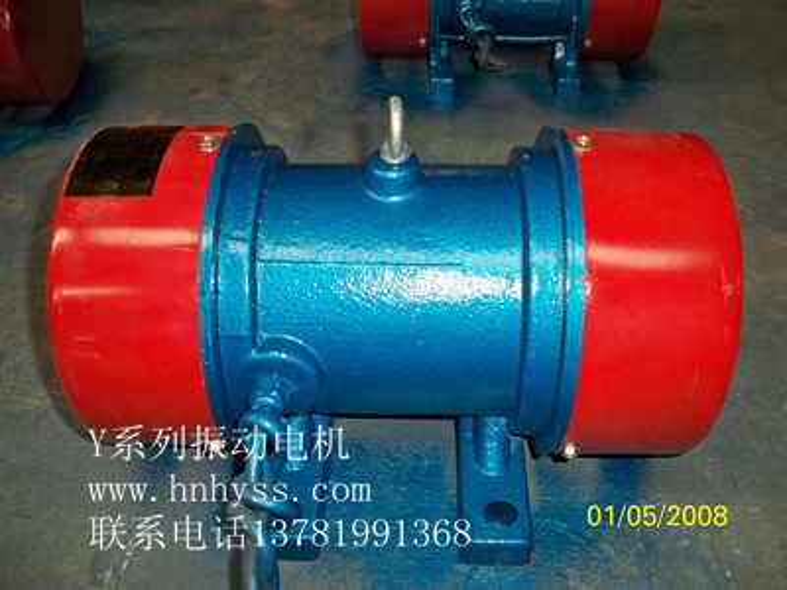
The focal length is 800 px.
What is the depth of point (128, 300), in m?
0.51
